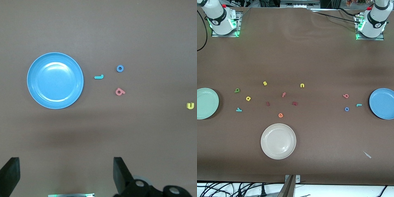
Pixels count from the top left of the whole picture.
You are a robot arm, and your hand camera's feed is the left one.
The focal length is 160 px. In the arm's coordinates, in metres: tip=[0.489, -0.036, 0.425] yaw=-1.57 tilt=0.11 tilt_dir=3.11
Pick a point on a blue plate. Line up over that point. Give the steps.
Blue plate: at (56, 80)
Where the gripper would land: (74, 94)
Error right in the picture: about -0.066 m
Error up in the picture: about 0.051 m
Picture right, in the arm's axes = (cos(yaw), sin(yaw)) = (cos(-1.57), sin(-1.57)) = (0.001, -1.000)
Picture up, in the arm's axes = (-sin(yaw), cos(yaw)) = (1.000, 0.001)
Move = error right * picture right + error up * picture up = -0.066 * (0.001, -1.000) + 0.051 * (1.000, 0.001) = (0.051, 0.066) m
Goal = tip + move = (0.489, -0.036) + (0.051, 0.066) = (0.540, 0.030) m
Length of the move = sqrt(0.051^2 + 0.066^2) = 0.083 m
Lined up before the move (within 0.02 m)? 0.083 >= 0.02, so no
